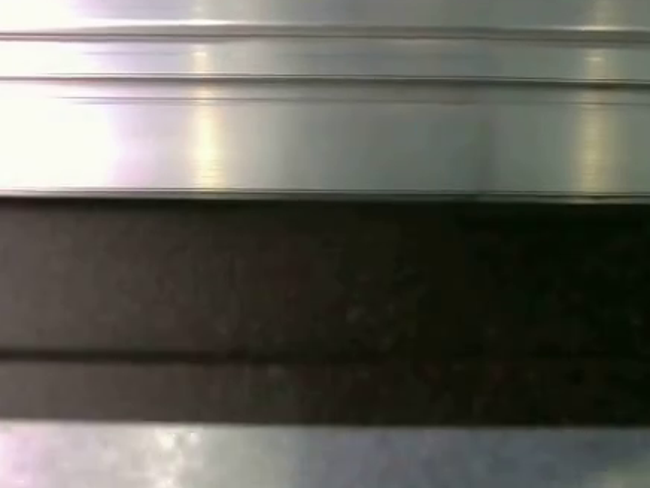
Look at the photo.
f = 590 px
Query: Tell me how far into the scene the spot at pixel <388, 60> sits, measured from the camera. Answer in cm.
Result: about 20.2 centimetres
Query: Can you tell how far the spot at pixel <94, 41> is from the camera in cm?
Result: about 20.9 centimetres
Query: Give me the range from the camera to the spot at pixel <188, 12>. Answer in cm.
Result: about 20.6 centimetres
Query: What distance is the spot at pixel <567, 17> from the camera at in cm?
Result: about 19.6 centimetres
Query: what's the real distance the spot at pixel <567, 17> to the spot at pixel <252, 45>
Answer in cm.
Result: about 11.0 centimetres
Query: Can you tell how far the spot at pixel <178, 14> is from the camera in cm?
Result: about 20.6 centimetres
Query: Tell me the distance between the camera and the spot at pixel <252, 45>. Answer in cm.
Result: about 20.5 centimetres
